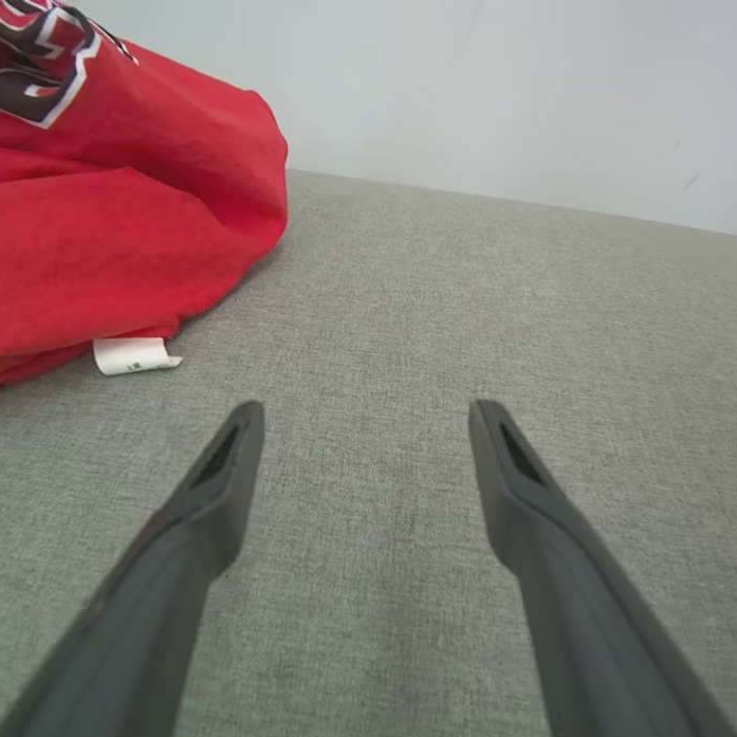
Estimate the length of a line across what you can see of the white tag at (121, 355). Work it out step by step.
Real size: about 2.7 cm
Opposite edges: (94, 358), (167, 352)
Size in the image = sqrt((167 - 94)^2 + (358 - 352)^2) = 73 px
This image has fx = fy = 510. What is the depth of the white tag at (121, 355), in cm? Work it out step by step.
Depth = focal length * real size / size in the image = 510 * 2.7 / 73 = 18.9 cm
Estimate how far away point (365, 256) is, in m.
0.27
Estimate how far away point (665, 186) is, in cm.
52.6
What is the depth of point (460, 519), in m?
0.17
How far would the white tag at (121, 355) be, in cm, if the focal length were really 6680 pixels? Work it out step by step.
Depth = focal length * real size / size in the image = 6680 * 2.7 / 73 = 247.1 cm
